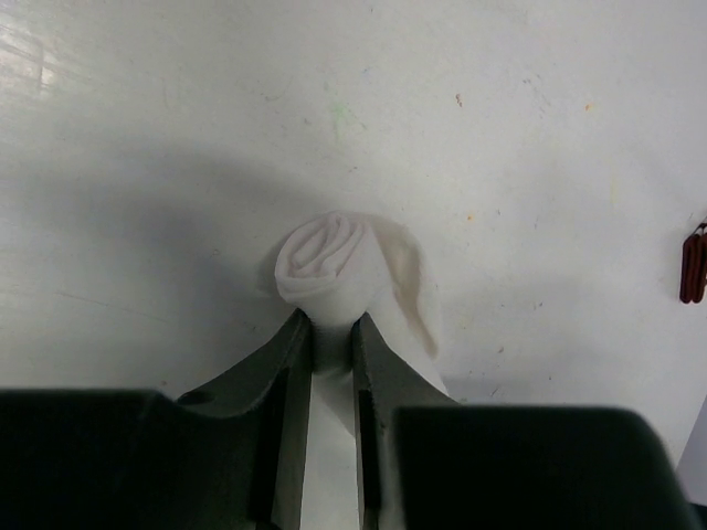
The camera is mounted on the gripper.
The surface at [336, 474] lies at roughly 20.6 centimeters from the camera.
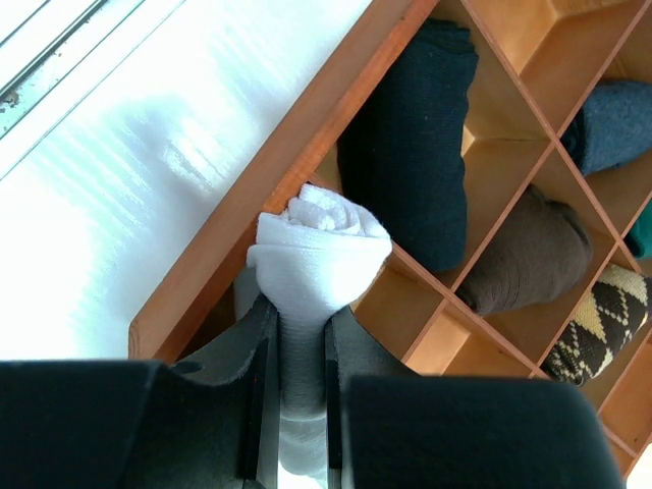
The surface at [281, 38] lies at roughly 16.2 centimeters from the camera.
